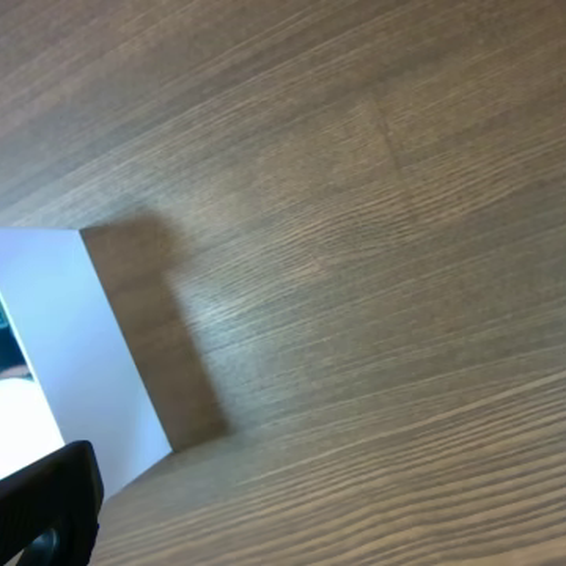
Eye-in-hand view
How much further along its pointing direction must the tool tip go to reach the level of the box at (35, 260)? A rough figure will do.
25 cm

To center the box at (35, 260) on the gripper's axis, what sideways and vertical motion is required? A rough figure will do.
Left 22 cm / down 6 cm

